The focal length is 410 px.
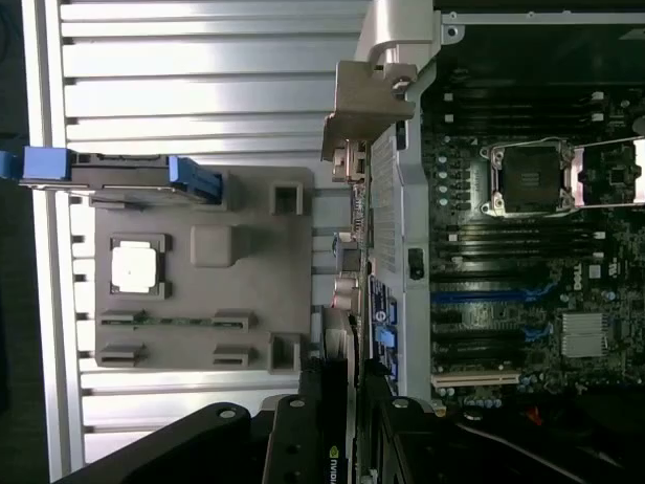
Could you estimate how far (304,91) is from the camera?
0.42 metres

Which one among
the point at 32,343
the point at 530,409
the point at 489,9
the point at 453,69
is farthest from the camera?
the point at 32,343

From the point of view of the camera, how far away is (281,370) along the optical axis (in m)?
0.39

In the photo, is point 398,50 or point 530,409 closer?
point 398,50

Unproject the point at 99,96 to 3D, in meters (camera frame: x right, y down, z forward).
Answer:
(-0.227, -0.148, 0.418)

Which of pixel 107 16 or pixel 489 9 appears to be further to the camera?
pixel 107 16

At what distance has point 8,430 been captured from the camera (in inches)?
50.41

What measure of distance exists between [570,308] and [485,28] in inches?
11.61

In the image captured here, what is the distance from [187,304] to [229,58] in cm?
25.4

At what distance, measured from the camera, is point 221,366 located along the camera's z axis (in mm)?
402

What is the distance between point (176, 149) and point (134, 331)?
190 millimetres

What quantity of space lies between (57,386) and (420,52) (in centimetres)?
46.0

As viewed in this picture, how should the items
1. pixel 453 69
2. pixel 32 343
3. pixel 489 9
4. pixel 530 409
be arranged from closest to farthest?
pixel 489 9 < pixel 453 69 < pixel 530 409 < pixel 32 343

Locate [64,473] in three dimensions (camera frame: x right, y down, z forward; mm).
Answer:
(-271, 243, 426)

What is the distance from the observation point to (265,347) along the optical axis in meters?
0.42

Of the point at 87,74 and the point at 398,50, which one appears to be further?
the point at 87,74

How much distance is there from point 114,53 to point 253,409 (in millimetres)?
392

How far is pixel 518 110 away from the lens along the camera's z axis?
0.41 meters

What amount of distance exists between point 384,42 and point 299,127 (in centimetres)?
17.6

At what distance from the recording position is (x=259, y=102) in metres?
0.42

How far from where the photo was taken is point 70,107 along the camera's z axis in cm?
41.7

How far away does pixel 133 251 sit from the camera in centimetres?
40.0

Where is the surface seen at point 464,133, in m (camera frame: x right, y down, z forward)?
(0.140, -0.107, 0.406)
